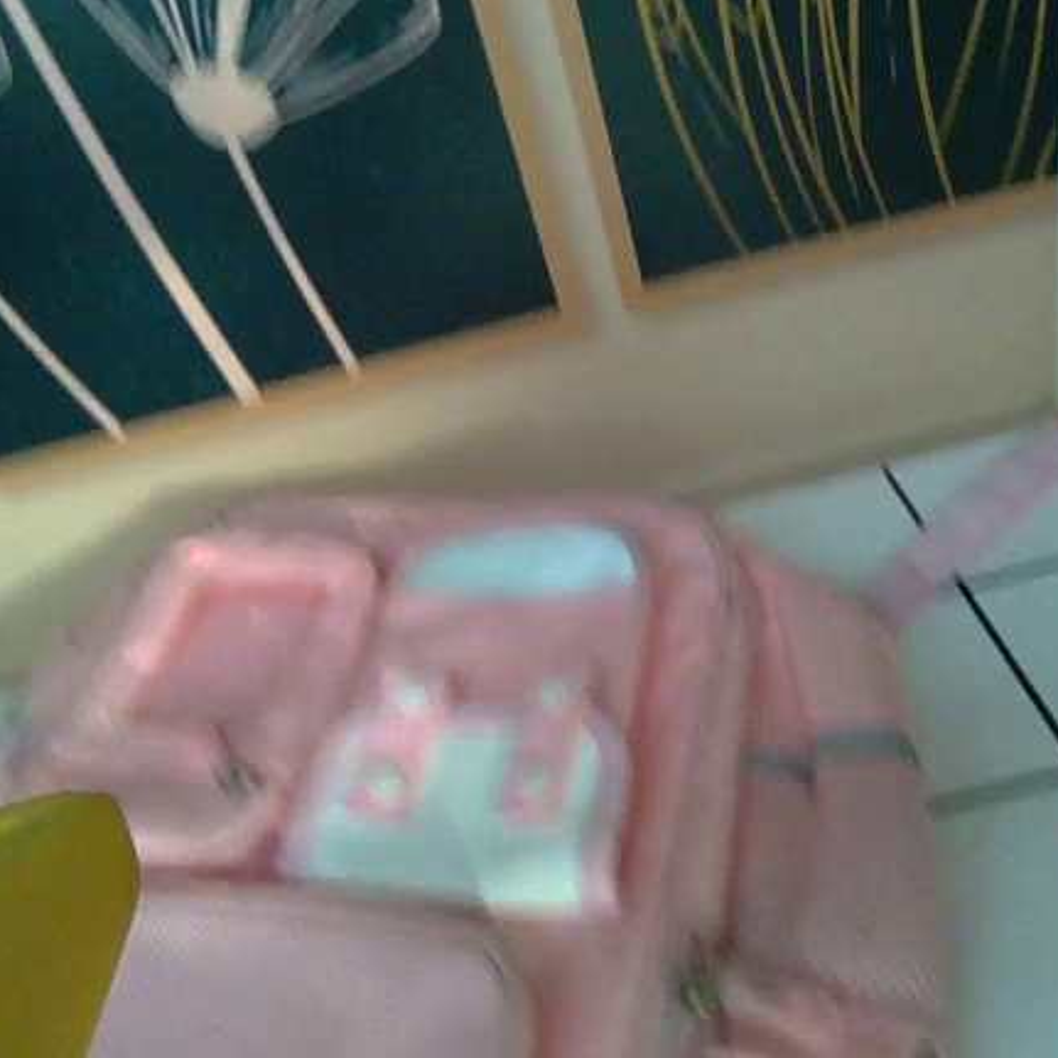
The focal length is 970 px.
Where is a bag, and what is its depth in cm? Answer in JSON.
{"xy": [474, 776], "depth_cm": 31.8}
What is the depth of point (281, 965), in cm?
28.4
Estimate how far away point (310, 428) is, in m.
0.500
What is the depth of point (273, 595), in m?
0.434
